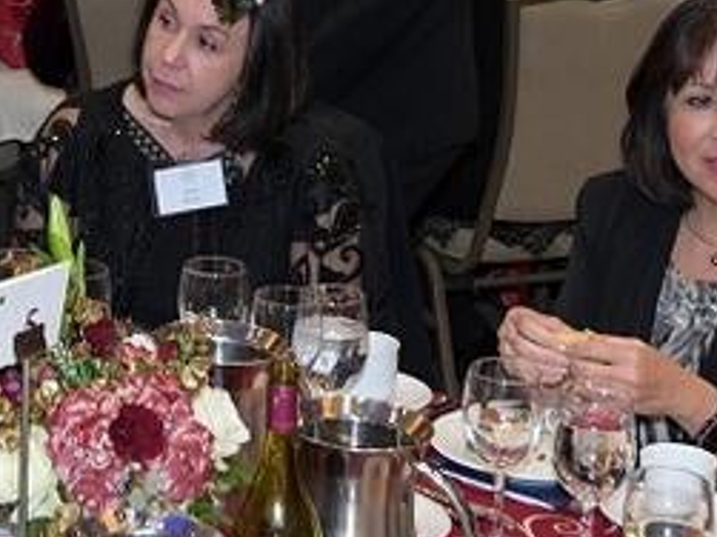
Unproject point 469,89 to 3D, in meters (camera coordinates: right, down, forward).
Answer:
(0.19, -0.31, 5.17)

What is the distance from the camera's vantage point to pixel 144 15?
3.98 metres

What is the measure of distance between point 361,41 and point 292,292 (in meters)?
1.89

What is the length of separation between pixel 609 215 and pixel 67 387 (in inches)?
52.1

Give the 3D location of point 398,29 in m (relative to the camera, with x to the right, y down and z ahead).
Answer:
(0.07, -0.40, 5.02)

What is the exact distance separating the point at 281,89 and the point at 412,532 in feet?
4.48

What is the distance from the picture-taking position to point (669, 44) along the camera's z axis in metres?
3.62

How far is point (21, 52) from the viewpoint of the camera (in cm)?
621

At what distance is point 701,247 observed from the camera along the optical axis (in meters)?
3.67

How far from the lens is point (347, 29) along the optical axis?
197 inches

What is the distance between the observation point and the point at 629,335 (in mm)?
3698

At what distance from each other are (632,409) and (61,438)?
764 mm

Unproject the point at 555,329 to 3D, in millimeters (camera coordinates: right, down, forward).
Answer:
(206, 64, 3181)

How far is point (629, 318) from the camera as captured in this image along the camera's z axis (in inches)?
145

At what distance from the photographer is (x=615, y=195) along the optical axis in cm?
374

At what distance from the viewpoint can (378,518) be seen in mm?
2657
